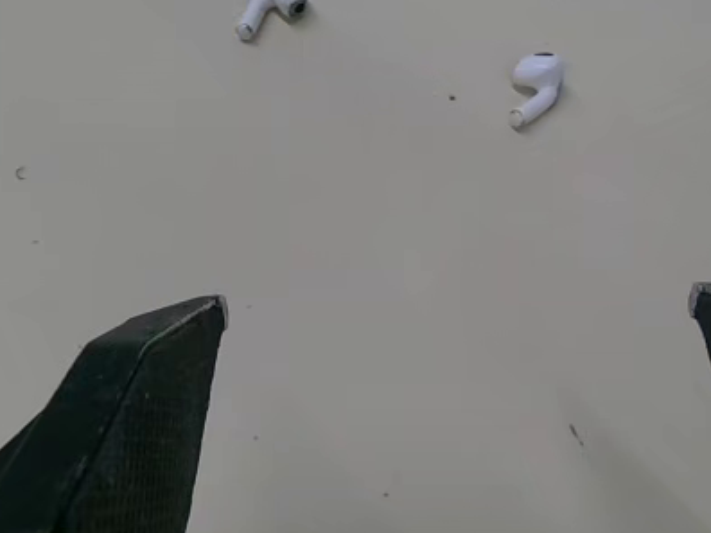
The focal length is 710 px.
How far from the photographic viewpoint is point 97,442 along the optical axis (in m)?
0.065

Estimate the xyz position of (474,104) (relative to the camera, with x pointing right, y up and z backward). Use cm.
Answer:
(3.9, 5.3, -22.7)

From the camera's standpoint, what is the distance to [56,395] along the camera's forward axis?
0.070 m

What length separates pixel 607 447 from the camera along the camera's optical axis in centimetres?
14.6

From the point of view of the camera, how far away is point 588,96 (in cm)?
23.2

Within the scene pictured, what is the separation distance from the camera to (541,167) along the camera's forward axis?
21.6 cm

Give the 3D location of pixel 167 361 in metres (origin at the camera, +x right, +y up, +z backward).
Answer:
(-0.021, -0.011, -0.082)

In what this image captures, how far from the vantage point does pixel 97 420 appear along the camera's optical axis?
6.7cm

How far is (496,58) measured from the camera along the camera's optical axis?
23.8 cm

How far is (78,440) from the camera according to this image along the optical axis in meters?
0.065

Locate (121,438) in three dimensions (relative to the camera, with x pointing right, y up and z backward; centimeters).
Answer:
(-2.2, -1.6, -6.8)

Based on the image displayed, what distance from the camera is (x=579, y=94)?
23.2 centimetres
